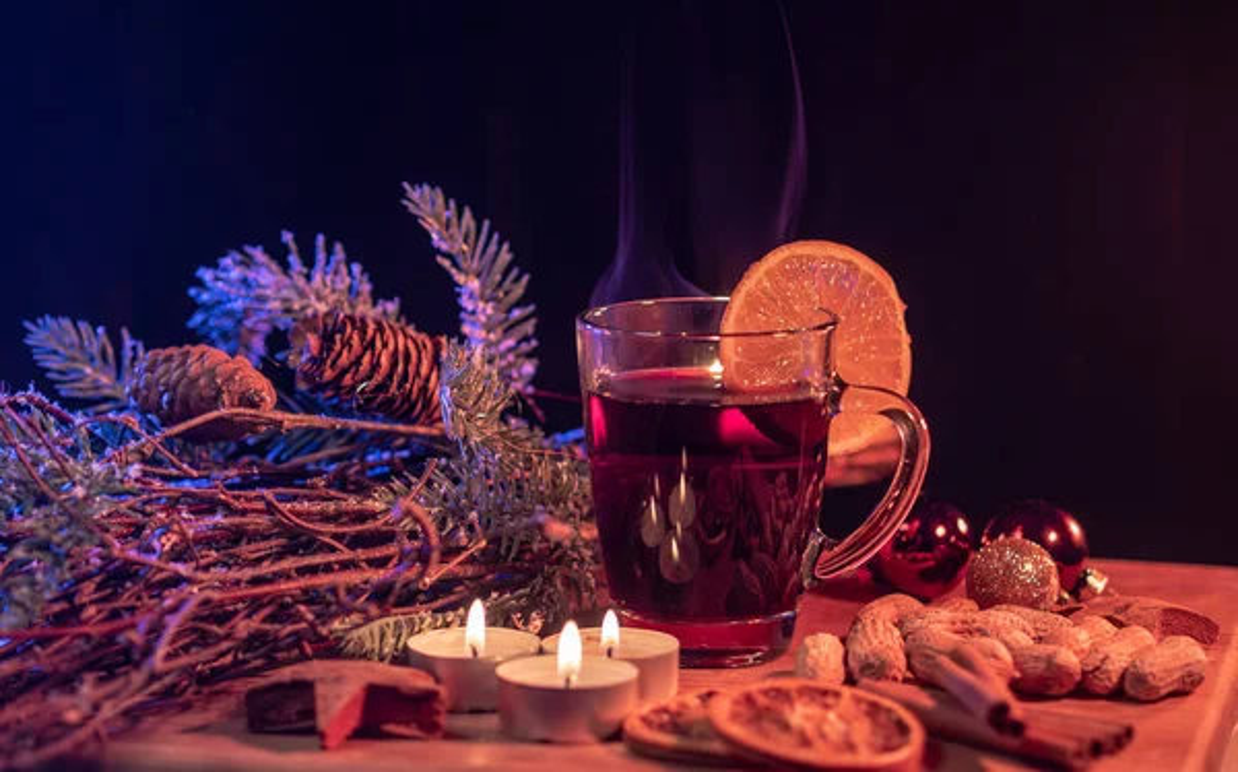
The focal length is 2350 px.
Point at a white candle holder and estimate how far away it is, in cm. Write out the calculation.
Position in the image: (566, 698)
Opposite edges: (500, 702), (636, 696)
Span in the image = sqrt((636 - 500)^2 + (702 - 696)^2) = 136 px
True span: about 3.7 cm
Depth = focal length * true span / span in the image = 2350 * 3.7 / 136 = 63.9 cm
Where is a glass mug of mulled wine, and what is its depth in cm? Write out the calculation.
Position in the image: (721, 471)
Opposite edges: (671, 302), (778, 653)
Span in the image = sqrt((778 - 671)^2 + (653 - 302)^2) = 367 px
True span: about 11.2 cm
Depth = focal length * true span / span in the image = 2350 * 11.2 / 367 = 71.7 cm
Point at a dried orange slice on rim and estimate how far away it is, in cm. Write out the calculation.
Position in the image: (807, 306)
Opposite edges: (743, 275), (906, 391)
Span in the image = sqrt((906 - 743)^2 + (391 - 275)^2) = 200 px
True span: about 6.5 cm
Depth = focal length * true span / span in the image = 2350 * 6.5 / 200 = 76.4 cm
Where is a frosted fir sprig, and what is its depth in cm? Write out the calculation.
Position in the image: (279, 294)
Opposite edges: (190, 318), (397, 300)
Span in the image = sqrt((397 - 190)^2 + (318 - 300)^2) = 208 px
True span: about 7.6 cm
Depth = focal length * true span / span in the image = 2350 * 7.6 / 208 = 85.9 cm
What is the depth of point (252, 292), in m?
0.849
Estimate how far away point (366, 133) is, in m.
0.904
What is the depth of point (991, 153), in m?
0.844
